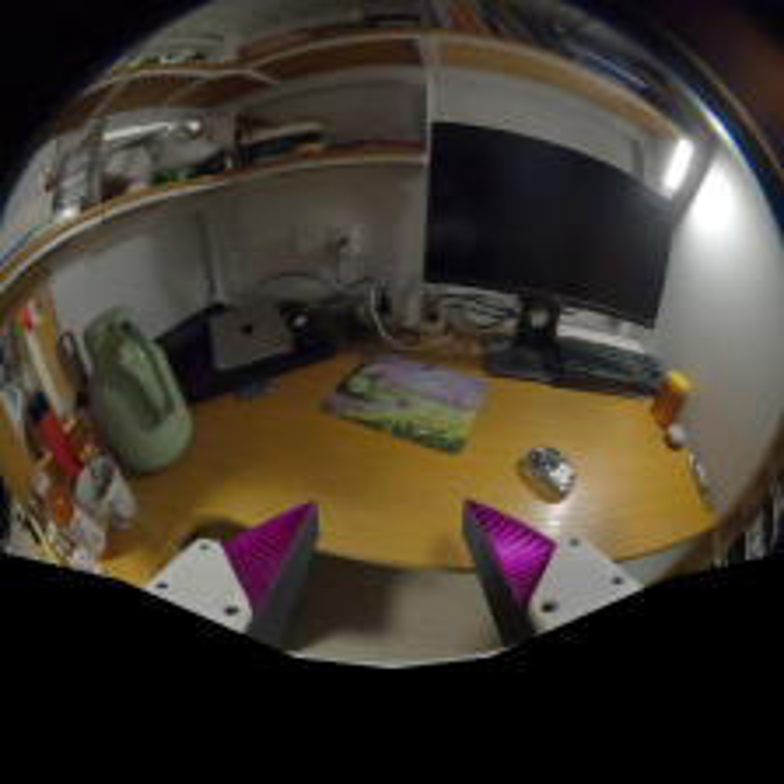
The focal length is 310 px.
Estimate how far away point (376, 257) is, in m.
0.80
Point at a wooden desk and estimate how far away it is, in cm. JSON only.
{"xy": [334, 474], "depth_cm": 43.4}
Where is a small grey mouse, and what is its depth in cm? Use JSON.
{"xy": [547, 470], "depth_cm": 40.4}
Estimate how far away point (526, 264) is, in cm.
50.7
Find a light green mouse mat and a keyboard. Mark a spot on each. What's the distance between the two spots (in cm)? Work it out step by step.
Light green mouse mat: pixel (407, 397), depth ~ 57.8 cm
Keyboard: pixel (579, 358), depth ~ 60.3 cm
Offset across the image ~ 40.6 cm
Depth offset = 60.3 - 57.8 = 2.5 cm
Straight-line distance = sqrt(offset across the image**2 + depth offset**2) = sqrt(40.6**2 + 2.5**2) = 40.7 cm
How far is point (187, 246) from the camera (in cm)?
68.5
